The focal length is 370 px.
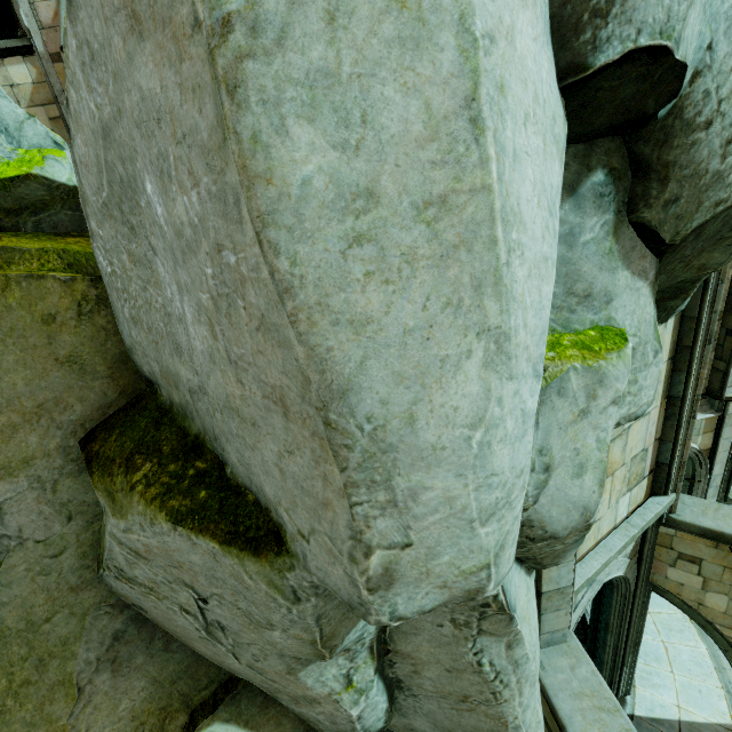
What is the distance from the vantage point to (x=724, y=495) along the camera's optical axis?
13188 mm

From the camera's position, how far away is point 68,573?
3174 millimetres

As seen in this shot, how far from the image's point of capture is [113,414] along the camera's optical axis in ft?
10.7

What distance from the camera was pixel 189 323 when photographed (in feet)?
7.23

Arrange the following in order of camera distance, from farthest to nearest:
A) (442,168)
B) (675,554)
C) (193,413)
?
(675,554), (193,413), (442,168)

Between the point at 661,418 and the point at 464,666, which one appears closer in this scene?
the point at 464,666

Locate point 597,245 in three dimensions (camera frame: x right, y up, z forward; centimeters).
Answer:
(154, 80, 243)

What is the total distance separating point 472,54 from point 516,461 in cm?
154

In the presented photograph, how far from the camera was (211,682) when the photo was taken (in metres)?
3.62

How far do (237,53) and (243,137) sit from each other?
231 mm

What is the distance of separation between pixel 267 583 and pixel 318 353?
1611mm

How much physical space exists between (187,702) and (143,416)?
112 inches

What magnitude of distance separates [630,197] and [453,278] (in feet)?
6.34

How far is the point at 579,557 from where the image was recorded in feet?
20.9

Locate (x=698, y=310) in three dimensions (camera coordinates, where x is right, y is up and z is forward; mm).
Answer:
(5280, 882, 5816)

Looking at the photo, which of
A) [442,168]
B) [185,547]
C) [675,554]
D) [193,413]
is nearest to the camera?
[442,168]

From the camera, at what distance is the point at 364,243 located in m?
1.28

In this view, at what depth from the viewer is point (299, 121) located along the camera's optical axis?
46.3 inches

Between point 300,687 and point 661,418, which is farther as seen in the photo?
point 661,418

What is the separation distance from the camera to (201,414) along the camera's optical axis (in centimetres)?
270

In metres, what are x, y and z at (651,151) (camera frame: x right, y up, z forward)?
(1.76, 1.33, 2.26)

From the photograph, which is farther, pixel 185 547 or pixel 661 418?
pixel 661 418

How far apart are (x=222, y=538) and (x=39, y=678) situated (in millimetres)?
2584
